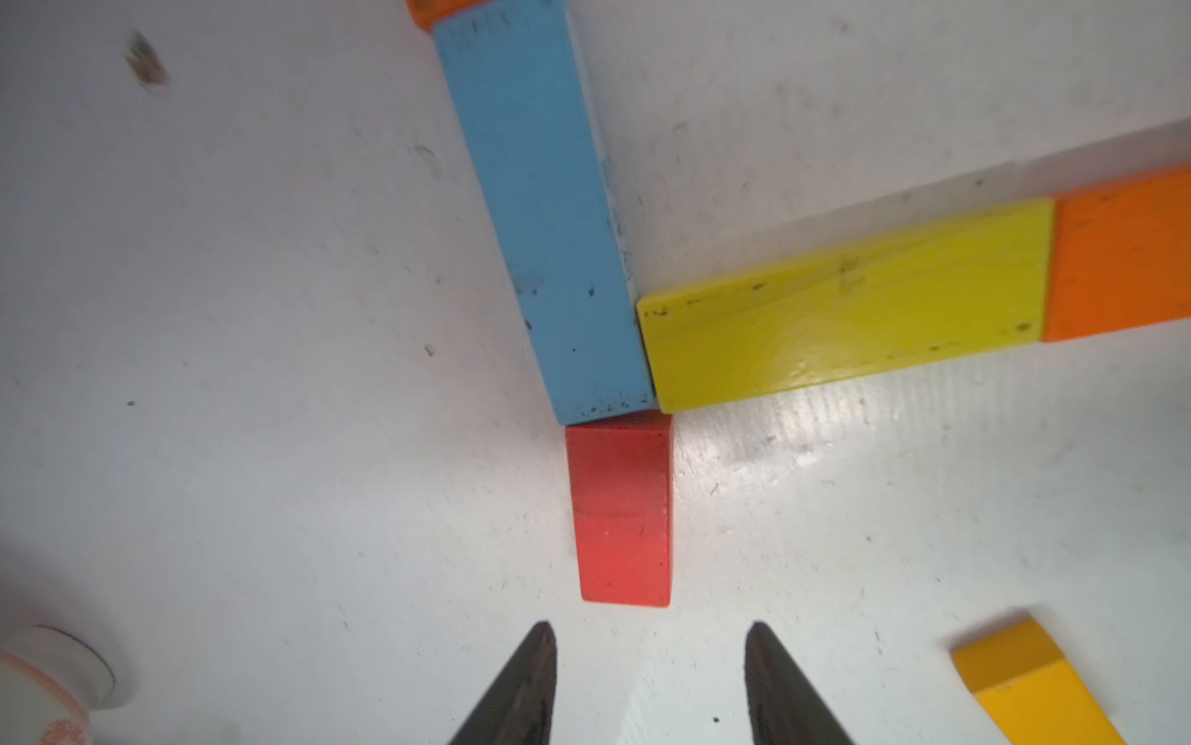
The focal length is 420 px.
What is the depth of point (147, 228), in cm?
12.2
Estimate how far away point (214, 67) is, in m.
0.104
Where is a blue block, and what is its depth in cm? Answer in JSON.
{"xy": [506, 45], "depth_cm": 8.3}
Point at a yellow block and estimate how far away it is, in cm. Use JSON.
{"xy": [928, 293], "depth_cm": 9.1}
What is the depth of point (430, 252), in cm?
11.4
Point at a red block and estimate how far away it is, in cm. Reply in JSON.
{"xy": [618, 451], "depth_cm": 11.4}
